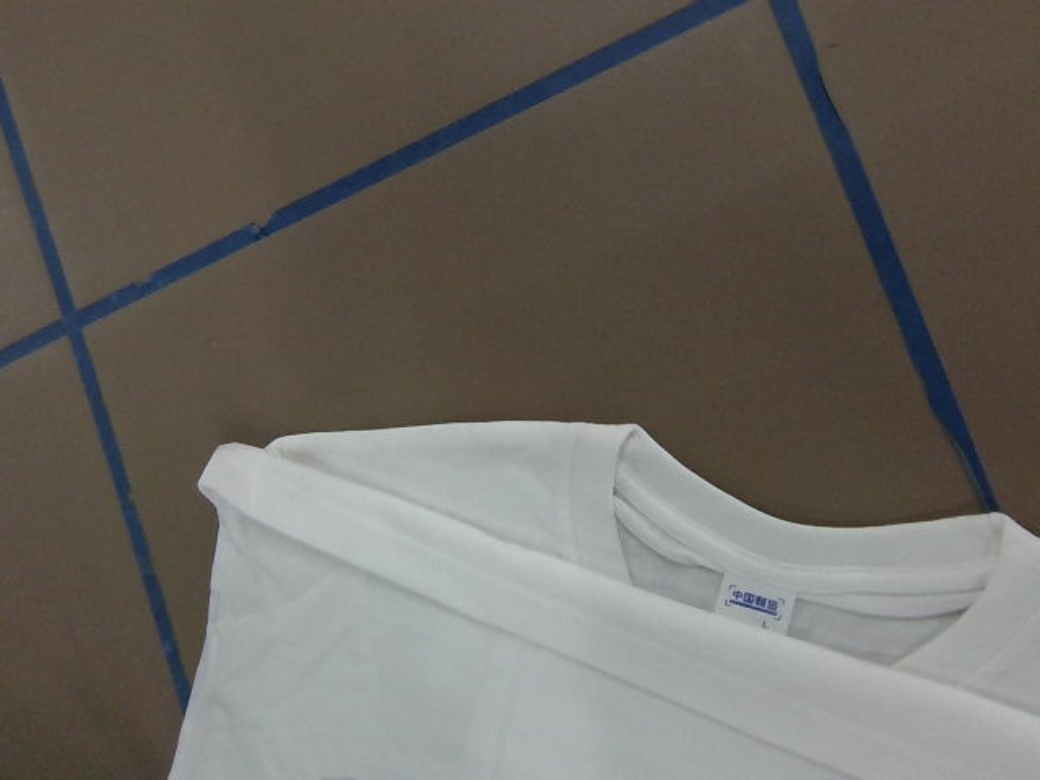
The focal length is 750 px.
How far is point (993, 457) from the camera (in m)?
0.294
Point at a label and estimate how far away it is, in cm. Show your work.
Position in the image: (756, 602)
Edges: (720, 590), (791, 614)
Size in pixels = sqrt((791 - 720)**2 + (614 - 590)**2) = 75 px
Physical size ~ 3.0 cm
Distance from the camera = focal length * physical size / size in pixels = 750 * 3.0 / 75 = 30.0 cm
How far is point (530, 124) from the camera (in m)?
0.342
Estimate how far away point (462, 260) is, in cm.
35.1
